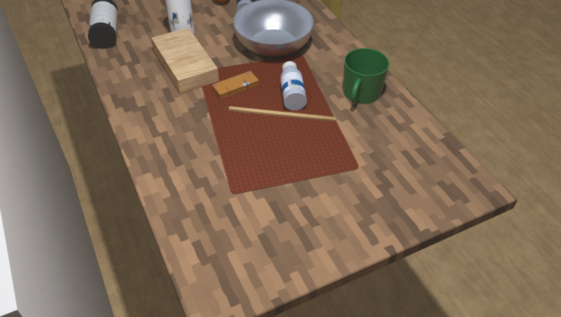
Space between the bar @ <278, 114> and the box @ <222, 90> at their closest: 3.1 cm
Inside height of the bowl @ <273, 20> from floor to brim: 5.7 cm
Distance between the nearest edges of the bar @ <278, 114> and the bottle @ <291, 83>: 1.0 cm
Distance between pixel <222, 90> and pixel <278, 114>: 12.5 cm
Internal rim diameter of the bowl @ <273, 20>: 17.2 cm
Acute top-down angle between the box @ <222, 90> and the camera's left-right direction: 31°
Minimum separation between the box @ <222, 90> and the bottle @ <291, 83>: 4.4 cm
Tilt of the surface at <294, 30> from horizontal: 38°
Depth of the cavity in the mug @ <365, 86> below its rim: 7.2 cm
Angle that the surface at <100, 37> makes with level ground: 90°
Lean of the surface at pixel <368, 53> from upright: 3°
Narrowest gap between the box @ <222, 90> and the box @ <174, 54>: 1.8 cm
